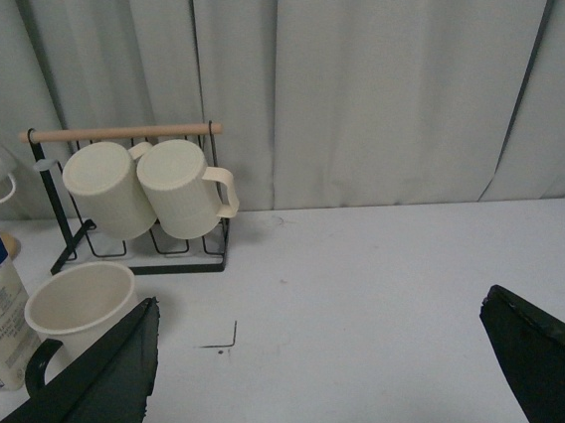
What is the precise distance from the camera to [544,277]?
1.656 ft

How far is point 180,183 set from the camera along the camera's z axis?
0.416 m

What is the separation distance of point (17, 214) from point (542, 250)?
0.804 metres

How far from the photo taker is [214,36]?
0.470m

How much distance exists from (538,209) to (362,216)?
28.8cm

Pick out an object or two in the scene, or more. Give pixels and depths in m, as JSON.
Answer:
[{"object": "cup", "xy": [78, 311], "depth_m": 0.398}]

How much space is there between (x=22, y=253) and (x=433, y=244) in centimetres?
59.2

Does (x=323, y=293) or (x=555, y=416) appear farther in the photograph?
(x=323, y=293)

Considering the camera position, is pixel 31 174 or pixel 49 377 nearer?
pixel 49 377

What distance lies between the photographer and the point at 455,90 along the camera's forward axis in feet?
1.754

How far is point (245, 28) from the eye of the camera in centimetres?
47.3

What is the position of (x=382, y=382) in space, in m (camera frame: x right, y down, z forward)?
(0.094, 0.162, 0.374)

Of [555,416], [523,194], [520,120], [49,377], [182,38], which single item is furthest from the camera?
[523,194]

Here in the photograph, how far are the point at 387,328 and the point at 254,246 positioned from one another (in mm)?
220

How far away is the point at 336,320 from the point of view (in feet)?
1.455

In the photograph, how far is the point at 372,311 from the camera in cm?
45.6

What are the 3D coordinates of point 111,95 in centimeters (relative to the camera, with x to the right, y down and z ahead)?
(-22.1, -15.0, 50.5)

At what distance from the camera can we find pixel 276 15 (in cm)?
47.1
